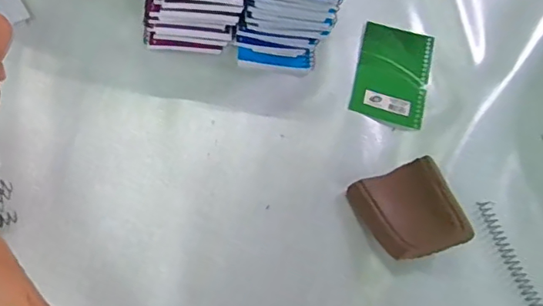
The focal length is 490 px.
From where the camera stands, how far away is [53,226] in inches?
16.78

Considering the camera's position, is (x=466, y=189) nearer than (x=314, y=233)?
No

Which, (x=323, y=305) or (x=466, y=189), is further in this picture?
(x=466, y=189)

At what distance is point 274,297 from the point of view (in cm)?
44.3

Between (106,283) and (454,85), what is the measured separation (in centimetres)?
42.8

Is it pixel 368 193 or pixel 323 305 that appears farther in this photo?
pixel 368 193

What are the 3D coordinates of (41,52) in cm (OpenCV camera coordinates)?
(-24.2, -10.5, 50.3)

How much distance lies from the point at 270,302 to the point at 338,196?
0.13 metres

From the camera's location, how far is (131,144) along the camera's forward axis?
1.582 ft

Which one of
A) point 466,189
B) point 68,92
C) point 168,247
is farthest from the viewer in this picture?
point 466,189

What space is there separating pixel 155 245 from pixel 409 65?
352 mm

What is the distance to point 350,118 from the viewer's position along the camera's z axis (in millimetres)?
553

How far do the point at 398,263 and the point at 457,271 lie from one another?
0.06 metres

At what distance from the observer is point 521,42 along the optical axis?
0.66 m

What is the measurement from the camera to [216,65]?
0.55 metres

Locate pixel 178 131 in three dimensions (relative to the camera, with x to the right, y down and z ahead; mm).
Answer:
(-96, -21, 499)

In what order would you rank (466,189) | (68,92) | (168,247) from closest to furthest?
1. (168,247)
2. (68,92)
3. (466,189)

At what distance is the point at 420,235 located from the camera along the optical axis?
1.512 feet

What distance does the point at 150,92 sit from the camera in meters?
0.51

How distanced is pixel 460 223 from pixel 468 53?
0.763 feet

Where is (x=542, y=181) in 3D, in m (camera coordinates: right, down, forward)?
(0.284, 0.034, 0.574)

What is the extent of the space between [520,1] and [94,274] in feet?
2.02

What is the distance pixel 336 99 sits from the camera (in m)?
0.56
